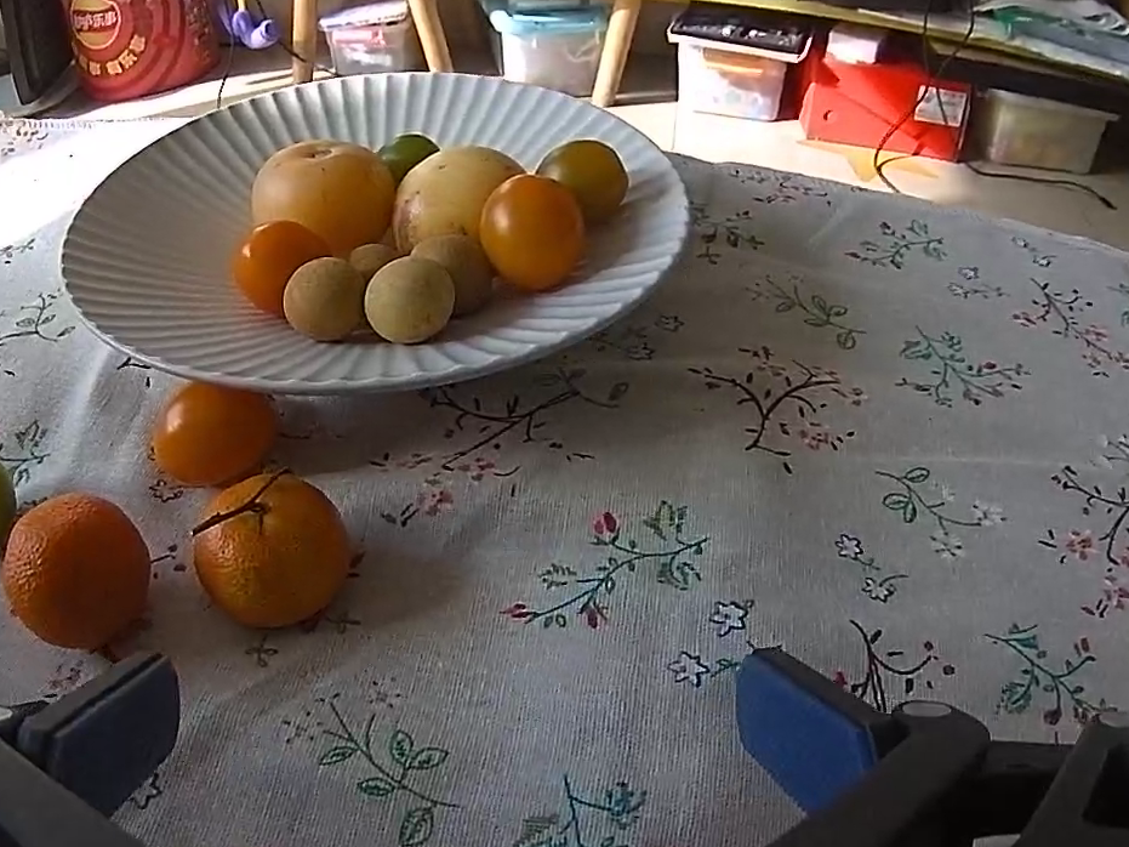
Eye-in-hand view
The orange fruit at 77,569 to the tomato at 528,225, how far?

15.9 centimeters

Hey, how wide's the tomato at 528,225?

3.1 centimeters

What's the camera's distance to the orange fruit at 77,569?

19.6 centimeters

Estimate how far from the lens the tomato at 528,225 is.

26.2 centimeters

